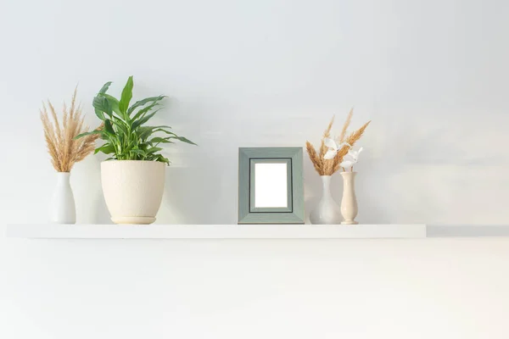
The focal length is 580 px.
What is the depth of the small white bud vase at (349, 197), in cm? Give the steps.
Opposite edges: (349, 171), (349, 224)
True size ≈ 14.7 cm
Size in pixels = 224 − 171 = 53 px
Depth = focal length × true size / size in pixels = 580 × 14.7 / 53 = 160.9 cm
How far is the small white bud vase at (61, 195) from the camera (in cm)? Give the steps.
Opposite edges: (63, 172), (63, 223)
True size ≈ 14.3 cm
Size in pixels = 223 − 172 = 51 px
Depth = focal length × true size / size in pixels = 580 × 14.3 / 51 = 162.6 cm
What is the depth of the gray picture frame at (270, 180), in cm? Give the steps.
Opposite edges: (269, 146), (269, 224)
True size ≈ 21.2 cm
Size in pixels = 224 − 146 = 78 px
Depth = focal length × true size / size in pixels = 580 × 21.2 / 78 = 157.6 cm
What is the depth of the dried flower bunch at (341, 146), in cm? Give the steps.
Opposite edges: (352, 109), (313, 166)
True size ≈ 19.7 cm
Size in pixels = √((352 − 313)² + (166 − 109)²) = 69 px
Depth = focal length × true size / size in pixels = 580 × 19.7 / 69 = 165.6 cm
